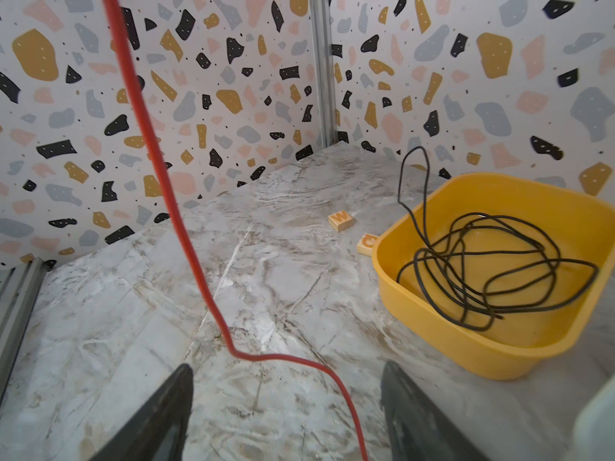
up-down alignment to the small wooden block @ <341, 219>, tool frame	Down 4 inches.
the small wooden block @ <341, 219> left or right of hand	Right.
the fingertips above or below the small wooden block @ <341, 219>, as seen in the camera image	Below.
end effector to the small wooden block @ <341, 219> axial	12 inches.
